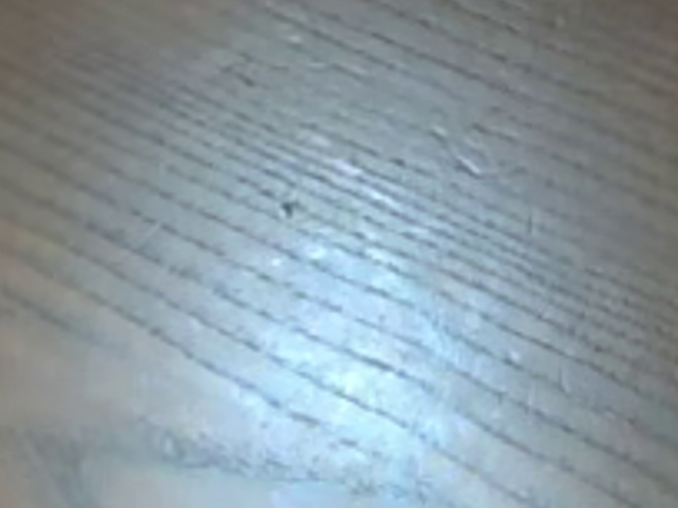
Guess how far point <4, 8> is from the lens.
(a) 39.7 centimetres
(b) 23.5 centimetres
(b) 23.5 centimetres
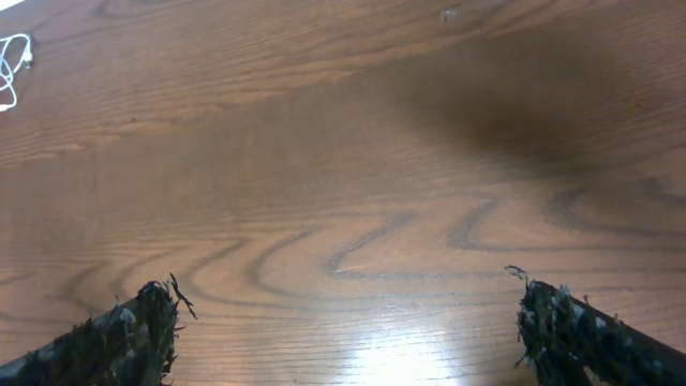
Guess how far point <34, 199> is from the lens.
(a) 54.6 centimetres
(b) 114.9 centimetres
(a) 54.6 centimetres
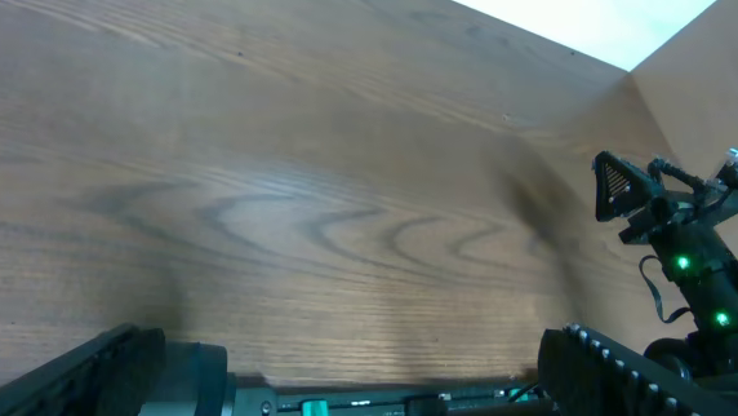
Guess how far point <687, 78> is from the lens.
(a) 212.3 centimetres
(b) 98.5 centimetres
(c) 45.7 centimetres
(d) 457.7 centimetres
(b) 98.5 centimetres
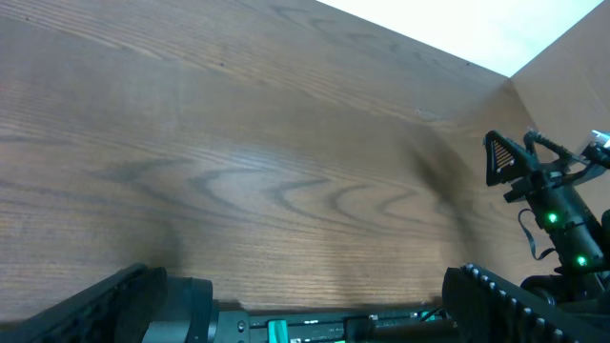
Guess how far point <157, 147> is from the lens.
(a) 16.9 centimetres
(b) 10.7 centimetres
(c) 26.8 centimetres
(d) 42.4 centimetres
(d) 42.4 centimetres
